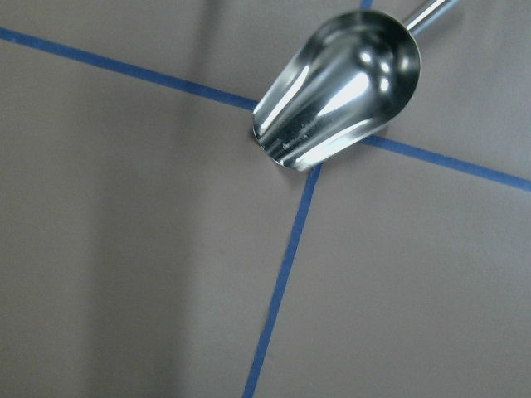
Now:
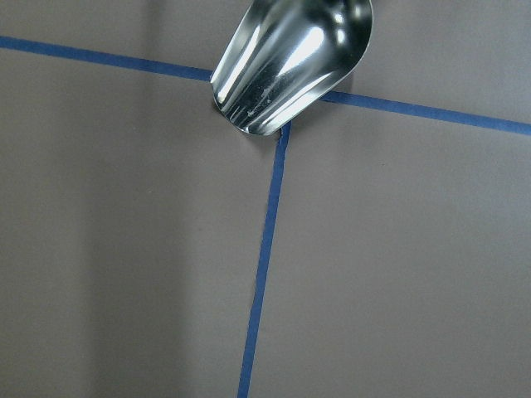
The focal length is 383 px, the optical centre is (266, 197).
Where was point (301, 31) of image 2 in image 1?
[347, 76]
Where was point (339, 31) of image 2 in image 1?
[384, 79]
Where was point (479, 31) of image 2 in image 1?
[516, 92]
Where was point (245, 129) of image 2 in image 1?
[279, 162]
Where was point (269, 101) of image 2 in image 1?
[306, 137]
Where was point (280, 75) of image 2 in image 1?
[320, 114]
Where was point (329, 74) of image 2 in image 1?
[370, 119]
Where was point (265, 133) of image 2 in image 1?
[300, 167]
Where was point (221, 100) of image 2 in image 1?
[261, 131]
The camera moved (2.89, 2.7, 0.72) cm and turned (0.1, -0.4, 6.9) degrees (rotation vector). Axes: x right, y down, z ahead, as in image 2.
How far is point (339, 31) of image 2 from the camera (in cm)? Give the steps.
Same point in image 1: (384, 79)
Lens distortion: small
With the camera's turn undone = (384, 79) rotated by (-0.1, 0.4, -6.9) degrees = (372, 66)
Shift in y = 66 − 31 = 35 px
Pixels from centre = 66 − 197 = -131 px
Depth = (focal length × move down − pixels from centre × move ahead) / shift = (383 × 2.7 − (-131) × 0.72) / 35 = (1034.1 − (-94.32)) / 35 = 1128.42 / 35 = 32.2 cm
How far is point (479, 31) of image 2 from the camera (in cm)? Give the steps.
Same point in image 1: (516, 92)
Lens distortion: small
With the camera's turn undone = (516, 92) rotated by (-0.1, 0.4, -6.9) degrees = (505, 63)
Shift in y = 63 − 31 = 32 px
Pixels from centre = 63 − 197 = -134 px
Depth = (focal length × move down − pixels from centre × move ahead) / shift = (383 × 2.7 − (-134) × 0.72) / 32 = (1034.1 − (-96.48)) / 32 = 1130.58 / 32 = 35.3 cm
